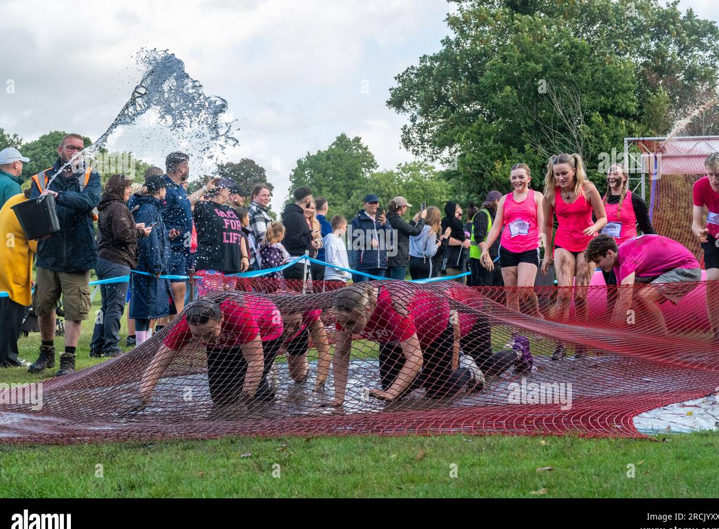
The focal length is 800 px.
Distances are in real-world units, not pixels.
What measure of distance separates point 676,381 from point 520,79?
29971 mm

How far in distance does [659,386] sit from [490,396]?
4.50 ft

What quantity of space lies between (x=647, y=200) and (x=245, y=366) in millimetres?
19207

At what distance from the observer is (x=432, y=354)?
17.0 feet

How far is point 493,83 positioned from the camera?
34.5 metres

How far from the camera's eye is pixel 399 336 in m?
5.09

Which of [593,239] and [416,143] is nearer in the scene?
[593,239]

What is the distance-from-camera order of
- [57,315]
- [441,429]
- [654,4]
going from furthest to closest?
[654,4] → [57,315] → [441,429]

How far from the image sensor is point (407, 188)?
6763 cm

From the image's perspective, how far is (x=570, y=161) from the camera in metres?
8.12

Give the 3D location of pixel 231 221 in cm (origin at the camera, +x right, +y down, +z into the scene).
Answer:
(-150, -50, 941)

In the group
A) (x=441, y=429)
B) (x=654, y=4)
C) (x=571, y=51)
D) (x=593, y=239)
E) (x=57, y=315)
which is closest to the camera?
(x=441, y=429)

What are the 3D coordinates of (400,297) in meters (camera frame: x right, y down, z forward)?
(0.26, 0.21, 5.09)

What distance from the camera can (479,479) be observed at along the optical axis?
3.62 m

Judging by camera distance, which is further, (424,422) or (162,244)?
(162,244)

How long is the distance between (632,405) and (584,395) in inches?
12.7

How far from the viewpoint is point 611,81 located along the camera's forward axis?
1338 inches

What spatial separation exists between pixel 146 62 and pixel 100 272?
7.67ft

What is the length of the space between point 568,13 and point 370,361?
34553mm

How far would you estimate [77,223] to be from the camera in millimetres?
7648

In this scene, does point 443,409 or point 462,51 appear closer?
point 443,409

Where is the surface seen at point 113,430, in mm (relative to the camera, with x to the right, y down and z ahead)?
(-1449, 977, 4737)

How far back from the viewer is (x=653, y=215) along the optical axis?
653 inches
